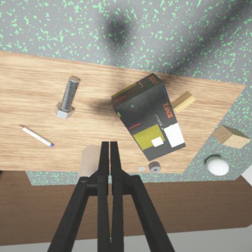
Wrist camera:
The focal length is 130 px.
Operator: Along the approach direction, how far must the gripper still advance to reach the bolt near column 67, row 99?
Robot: Approx. 4.9 inches
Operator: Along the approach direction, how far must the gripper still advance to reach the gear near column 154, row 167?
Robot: Approx. 5.8 inches
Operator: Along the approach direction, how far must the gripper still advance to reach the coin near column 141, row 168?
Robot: Approx. 6.5 inches
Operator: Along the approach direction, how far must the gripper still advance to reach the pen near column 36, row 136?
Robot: Approx. 5.6 inches
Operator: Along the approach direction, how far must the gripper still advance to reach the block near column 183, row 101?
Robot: Approx. 5.4 inches
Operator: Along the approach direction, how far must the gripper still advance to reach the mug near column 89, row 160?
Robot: Approx. 4.1 inches
